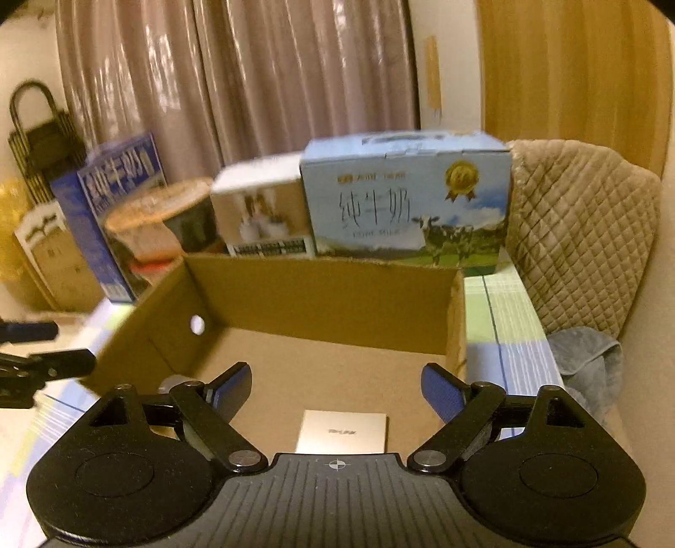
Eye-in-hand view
Operator: Checking: how far is the light-blue milk carton seen at (407, 202) from my camera right now (centimeters)?
Robot: From where the picture was taken, the light-blue milk carton seen at (407, 202) is about 38.3 centimetres away.
Operator: Camera-to-white box seen at (264, 215) range (centimeters)?
Robot: From the viewpoint of this photo, the white box seen at (264, 215) is 40.9 centimetres away.
Operator: which one is more distant the dark-blue milk carton seen at (112, 198) or the small silver box seen at (343, 431)
Robot: Looking at the dark-blue milk carton seen at (112, 198) and the small silver box seen at (343, 431), the one further back is the dark-blue milk carton.
Operator: Which is closest to the camera between the point at (305, 259) and the point at (192, 266)?
Robot: Between the point at (305, 259) and the point at (192, 266), the one closer to the camera is the point at (305, 259).
Operator: Estimate the real-world distance between the open cardboard box seen at (321, 295) and the point at (133, 297). Report lengths in centimeters.
Robot: Taking depth into account, the open cardboard box seen at (321, 295) and the point at (133, 297) are 40.4 centimetres apart.
Operator: depth from camera for the point at (379, 311)
Report lengths in centimeters.
Robot: The estimated depth of the point at (379, 311) from the camera is 33.6 centimetres.
Operator: Which is closer to the camera if you compare the open cardboard box seen at (321, 295) and the point at (310, 436)?
Robot: Between the open cardboard box seen at (321, 295) and the point at (310, 436), the one closer to the camera is the point at (310, 436).
Operator: The point at (568, 156) or the point at (103, 393): which one is farther away from the camera?
Robot: Out of the point at (568, 156) and the point at (103, 393), the one further from the camera is the point at (568, 156).
